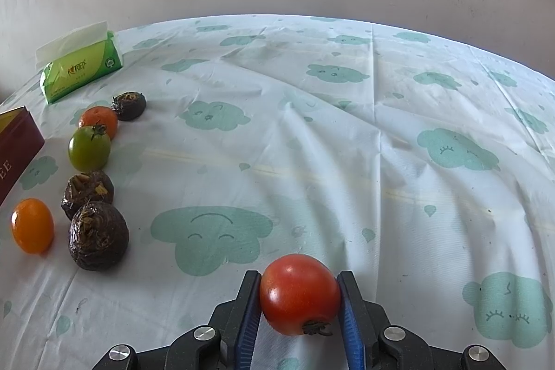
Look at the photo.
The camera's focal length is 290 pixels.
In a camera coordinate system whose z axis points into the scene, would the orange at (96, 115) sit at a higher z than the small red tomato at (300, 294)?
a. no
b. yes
b
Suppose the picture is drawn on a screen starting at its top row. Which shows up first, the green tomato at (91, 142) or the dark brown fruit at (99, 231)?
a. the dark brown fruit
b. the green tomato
b
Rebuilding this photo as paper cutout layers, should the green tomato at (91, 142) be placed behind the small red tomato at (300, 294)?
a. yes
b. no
a
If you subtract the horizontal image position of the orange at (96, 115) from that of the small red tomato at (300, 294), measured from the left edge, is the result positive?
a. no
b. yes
b
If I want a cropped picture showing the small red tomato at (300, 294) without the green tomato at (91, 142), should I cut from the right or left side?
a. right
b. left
b
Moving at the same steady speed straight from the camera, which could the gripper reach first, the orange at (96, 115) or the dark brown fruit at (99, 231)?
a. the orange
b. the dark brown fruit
b
